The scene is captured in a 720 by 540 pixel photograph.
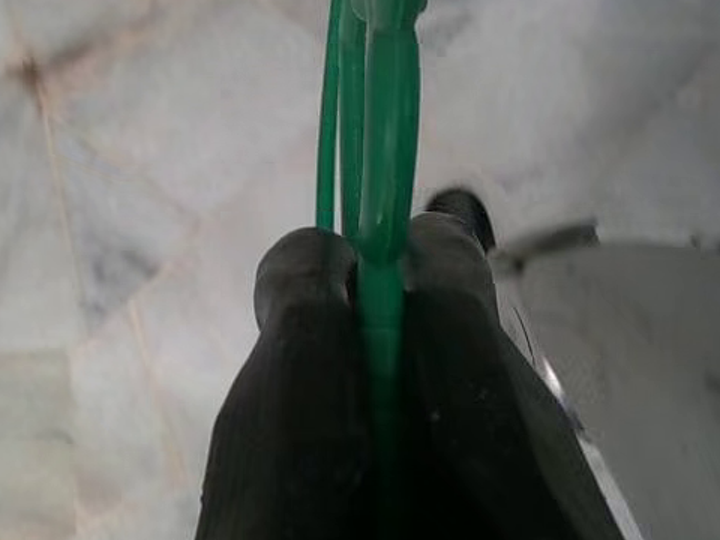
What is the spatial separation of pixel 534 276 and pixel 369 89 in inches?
7.86

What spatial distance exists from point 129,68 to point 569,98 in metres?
0.44

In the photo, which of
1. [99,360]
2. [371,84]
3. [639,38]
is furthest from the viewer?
[99,360]

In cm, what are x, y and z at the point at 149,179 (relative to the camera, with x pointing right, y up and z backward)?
(-22.1, 9.5, -61.7)

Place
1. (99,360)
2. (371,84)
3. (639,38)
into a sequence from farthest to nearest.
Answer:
1. (99,360)
2. (639,38)
3. (371,84)

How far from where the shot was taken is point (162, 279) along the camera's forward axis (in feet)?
2.07

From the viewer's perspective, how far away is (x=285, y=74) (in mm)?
596

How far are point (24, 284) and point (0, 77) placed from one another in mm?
226

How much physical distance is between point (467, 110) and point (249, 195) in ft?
0.77

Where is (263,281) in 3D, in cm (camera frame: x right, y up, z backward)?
(-1.3, -0.2, -8.2)

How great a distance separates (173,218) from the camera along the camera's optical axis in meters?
0.62

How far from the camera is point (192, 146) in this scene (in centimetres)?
61.0

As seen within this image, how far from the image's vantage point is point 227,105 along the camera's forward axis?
1.979ft

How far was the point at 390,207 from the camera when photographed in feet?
0.24

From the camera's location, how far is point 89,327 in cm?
64.4

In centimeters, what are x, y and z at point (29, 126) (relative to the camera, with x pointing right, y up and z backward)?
(-35.5, 15.4, -61.7)

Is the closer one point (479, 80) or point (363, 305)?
point (363, 305)

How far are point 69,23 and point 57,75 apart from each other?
56 millimetres

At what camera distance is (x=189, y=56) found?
598mm

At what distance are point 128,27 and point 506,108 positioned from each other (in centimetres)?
39.3

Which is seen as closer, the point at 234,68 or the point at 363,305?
the point at 363,305

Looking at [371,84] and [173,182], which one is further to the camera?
[173,182]

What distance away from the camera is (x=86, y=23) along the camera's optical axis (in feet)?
1.96
